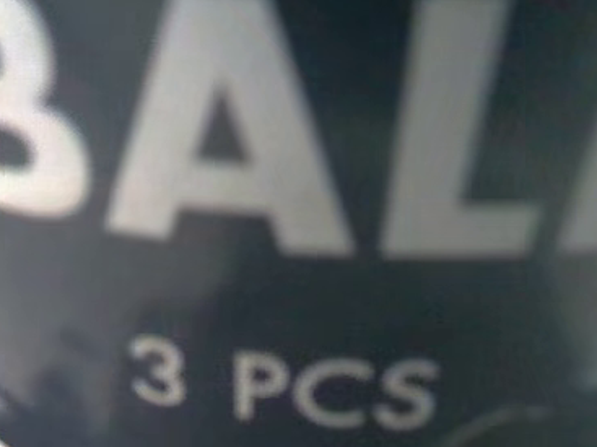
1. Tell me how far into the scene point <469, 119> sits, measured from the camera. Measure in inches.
1.7 in.
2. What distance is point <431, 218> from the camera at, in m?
Its depth is about 0.047 m.
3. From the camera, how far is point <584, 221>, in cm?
I'd say 4.9 cm.
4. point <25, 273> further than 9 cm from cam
No.
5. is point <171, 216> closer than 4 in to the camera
Yes.
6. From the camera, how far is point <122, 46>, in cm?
I'd say 4.2 cm.
